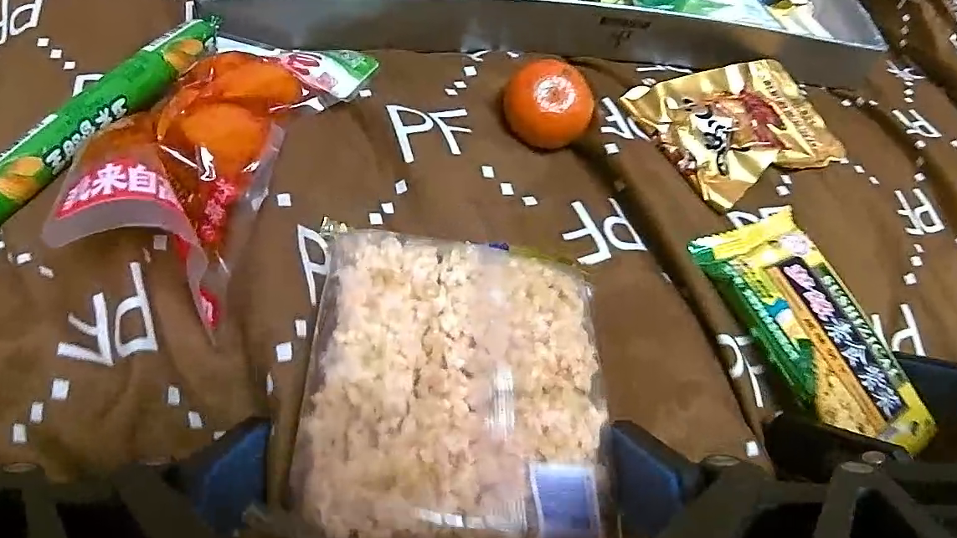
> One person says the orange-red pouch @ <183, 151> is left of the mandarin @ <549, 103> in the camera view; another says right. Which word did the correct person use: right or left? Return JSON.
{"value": "left"}
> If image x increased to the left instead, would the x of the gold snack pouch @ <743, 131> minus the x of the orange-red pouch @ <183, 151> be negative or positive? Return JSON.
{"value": "negative"}
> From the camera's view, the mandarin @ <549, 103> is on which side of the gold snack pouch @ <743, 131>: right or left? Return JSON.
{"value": "left"}
